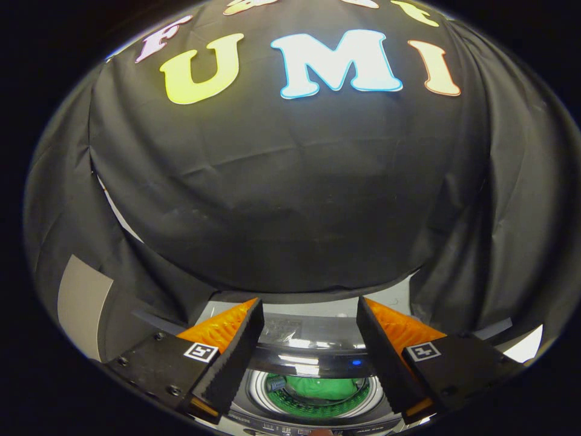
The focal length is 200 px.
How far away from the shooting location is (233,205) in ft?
2.39

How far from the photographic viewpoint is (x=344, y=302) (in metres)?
1.06

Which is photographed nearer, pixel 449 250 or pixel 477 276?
pixel 477 276

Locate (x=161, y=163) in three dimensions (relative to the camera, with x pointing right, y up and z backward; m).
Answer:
(-0.517, 0.247, -0.635)

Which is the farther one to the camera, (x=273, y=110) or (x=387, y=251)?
(x=387, y=251)

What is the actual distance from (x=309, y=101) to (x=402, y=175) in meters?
0.41

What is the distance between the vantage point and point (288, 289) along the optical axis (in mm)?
1079

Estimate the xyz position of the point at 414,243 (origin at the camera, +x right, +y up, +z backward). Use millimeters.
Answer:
(603, -140, -824)

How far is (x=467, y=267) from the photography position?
1.867 ft

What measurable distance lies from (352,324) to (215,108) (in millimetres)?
761

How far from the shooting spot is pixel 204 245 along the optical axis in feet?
2.87

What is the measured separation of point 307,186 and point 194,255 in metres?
0.69

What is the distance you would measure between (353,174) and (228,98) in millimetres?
503

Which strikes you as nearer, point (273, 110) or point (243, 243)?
point (273, 110)

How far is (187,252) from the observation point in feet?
2.95

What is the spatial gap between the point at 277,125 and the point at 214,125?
0.703ft

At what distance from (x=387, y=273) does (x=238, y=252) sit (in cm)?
81.1

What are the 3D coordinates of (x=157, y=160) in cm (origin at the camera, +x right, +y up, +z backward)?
(-53.4, 26.2, -62.6)

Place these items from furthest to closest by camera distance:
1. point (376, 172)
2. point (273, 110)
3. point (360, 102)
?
point (376, 172) → point (273, 110) → point (360, 102)

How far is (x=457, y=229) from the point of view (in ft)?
2.21

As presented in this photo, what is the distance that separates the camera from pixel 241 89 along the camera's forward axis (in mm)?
480

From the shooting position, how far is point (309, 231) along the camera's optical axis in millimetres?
768

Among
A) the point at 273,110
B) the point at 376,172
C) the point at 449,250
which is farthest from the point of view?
the point at 449,250
